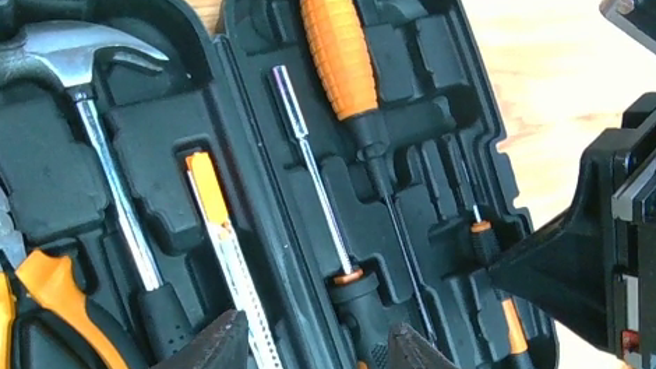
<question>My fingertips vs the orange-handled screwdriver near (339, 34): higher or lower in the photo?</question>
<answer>lower</answer>
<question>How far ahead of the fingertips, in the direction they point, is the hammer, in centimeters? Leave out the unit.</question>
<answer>10.1</answer>
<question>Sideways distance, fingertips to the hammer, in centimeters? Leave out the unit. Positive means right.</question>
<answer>-9.3</answer>
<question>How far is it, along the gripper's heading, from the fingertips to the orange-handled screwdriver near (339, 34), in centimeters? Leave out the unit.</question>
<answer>16.3</answer>
